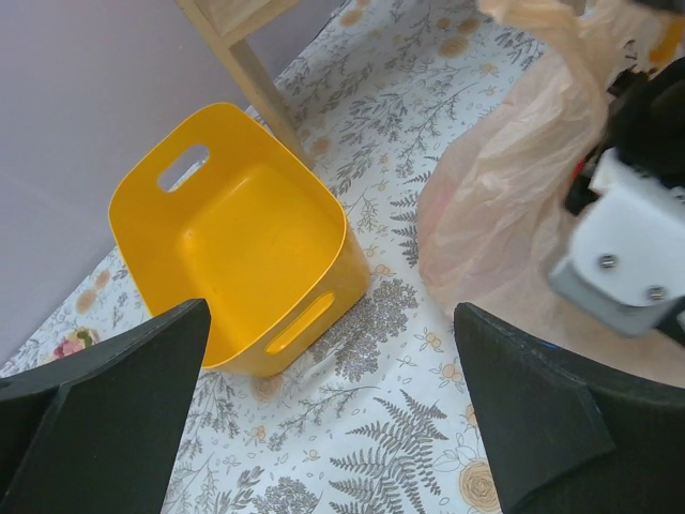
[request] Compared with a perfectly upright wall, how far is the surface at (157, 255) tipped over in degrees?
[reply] 5
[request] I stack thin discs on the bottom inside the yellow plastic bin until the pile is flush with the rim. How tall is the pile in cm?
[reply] 11.0
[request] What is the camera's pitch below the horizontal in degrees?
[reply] 57
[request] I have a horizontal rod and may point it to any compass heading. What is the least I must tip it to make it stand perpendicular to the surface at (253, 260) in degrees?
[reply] 90
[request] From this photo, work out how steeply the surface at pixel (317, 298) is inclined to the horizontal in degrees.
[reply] 76
